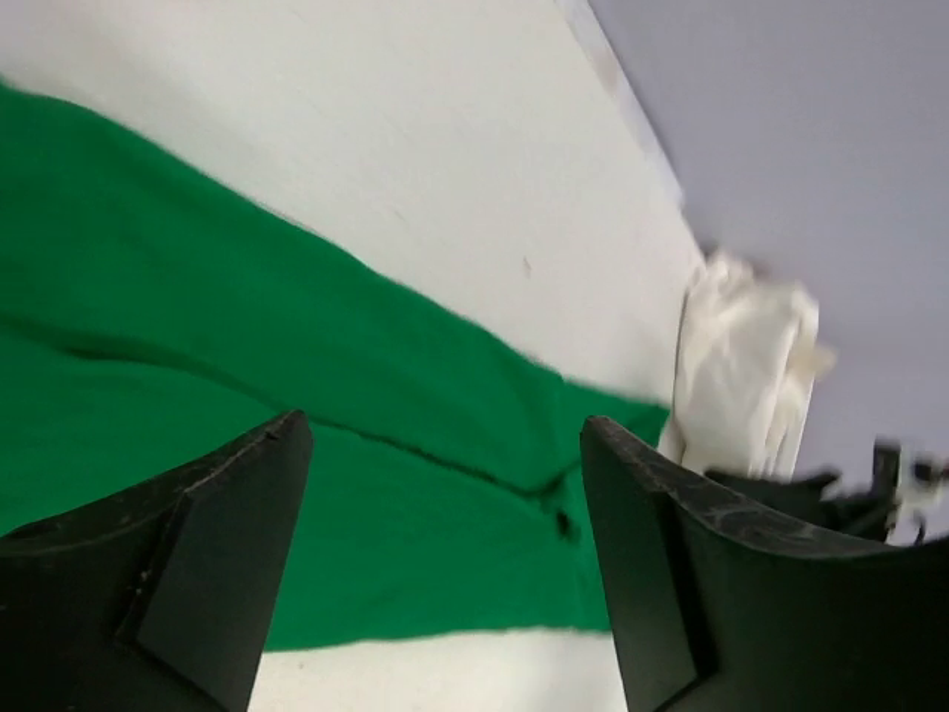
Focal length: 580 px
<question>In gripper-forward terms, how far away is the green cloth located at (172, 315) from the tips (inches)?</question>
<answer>3.2 inches</answer>
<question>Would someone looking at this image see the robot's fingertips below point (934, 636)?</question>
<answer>No</answer>
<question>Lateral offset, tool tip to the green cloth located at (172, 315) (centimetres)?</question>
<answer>Left: 11.4 centimetres</answer>
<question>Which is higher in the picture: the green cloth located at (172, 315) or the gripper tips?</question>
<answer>The green cloth located at (172, 315)</answer>
